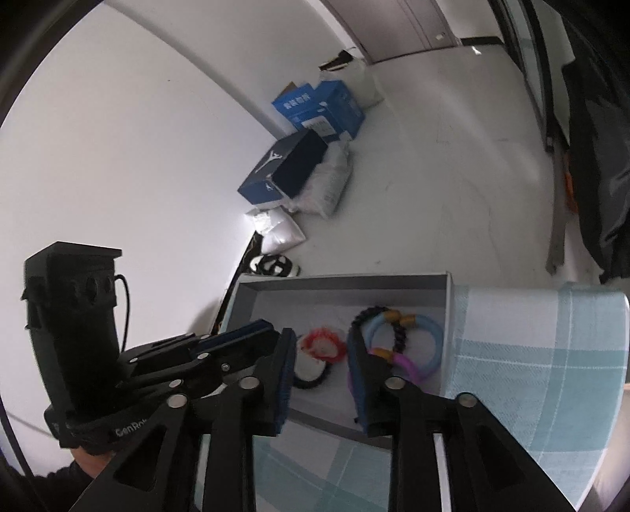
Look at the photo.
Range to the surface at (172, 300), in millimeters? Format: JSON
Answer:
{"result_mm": 823}
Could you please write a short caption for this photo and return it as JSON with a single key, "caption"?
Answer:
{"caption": "A black gripper reaches toward an open box of colorful bands on a checkered cloth"}
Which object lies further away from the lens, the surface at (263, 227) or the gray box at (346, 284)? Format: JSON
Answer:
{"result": "surface at (263, 227)"}
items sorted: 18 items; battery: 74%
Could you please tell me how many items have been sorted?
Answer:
18 items
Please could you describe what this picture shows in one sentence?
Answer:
A black two-jawed gripper is held over an open gray box containing several colorful ring-shaped bands, with a checkered cloth beneath it and some boxes and bags on the pale floor beyond.
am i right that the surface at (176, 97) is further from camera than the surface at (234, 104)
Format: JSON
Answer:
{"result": false}
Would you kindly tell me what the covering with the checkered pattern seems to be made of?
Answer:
Fabric
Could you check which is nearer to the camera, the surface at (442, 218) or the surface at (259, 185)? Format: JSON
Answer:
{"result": "surface at (442, 218)"}
